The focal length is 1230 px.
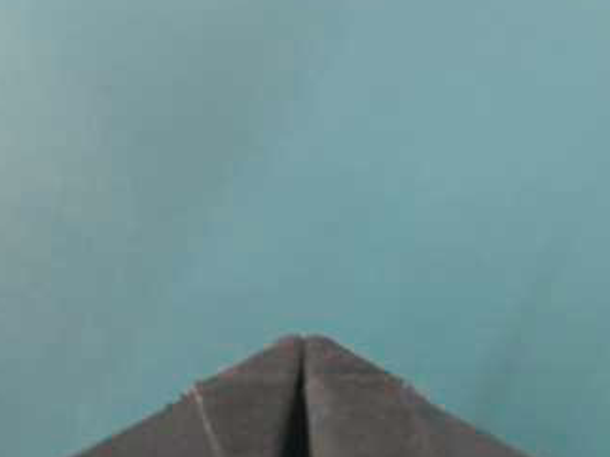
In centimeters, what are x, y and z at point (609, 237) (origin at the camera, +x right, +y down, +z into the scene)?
(6.1, 0.2, 24.8)

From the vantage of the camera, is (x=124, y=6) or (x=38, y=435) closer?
(x=38, y=435)

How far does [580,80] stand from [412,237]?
0.210 feet

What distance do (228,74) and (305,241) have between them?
42 millimetres

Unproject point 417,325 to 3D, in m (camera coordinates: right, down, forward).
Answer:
(0.021, 0.018, 0.225)

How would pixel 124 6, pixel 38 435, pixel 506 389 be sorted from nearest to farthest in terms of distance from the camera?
pixel 38 435 → pixel 506 389 → pixel 124 6

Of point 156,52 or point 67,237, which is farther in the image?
point 156,52

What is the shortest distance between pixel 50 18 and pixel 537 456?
126mm

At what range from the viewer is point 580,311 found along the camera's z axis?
0.235m

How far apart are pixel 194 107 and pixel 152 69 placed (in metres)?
0.012

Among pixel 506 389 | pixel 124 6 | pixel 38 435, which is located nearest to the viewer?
pixel 38 435

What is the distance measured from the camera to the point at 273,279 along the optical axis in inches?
8.79

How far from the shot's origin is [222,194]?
0.232 meters

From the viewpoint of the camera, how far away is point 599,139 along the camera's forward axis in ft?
0.865

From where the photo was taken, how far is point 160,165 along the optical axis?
23.2 cm

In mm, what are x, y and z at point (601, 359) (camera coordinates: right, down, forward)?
(56, 25, 230)

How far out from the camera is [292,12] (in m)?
0.264

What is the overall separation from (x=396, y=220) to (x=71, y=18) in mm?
76

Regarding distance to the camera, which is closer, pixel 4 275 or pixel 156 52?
pixel 4 275

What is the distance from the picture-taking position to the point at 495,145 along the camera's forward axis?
25.6 cm

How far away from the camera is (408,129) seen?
0.827ft

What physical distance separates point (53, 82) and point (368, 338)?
7.8 cm

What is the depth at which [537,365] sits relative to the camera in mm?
226
